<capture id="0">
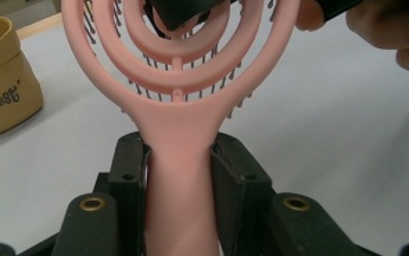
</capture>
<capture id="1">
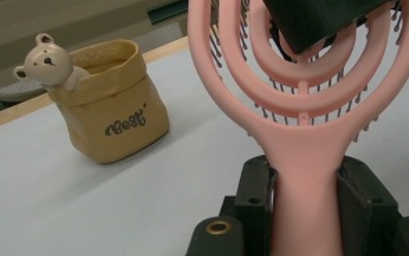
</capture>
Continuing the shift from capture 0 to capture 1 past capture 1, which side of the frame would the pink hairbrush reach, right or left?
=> Right.
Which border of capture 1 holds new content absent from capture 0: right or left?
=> Left.
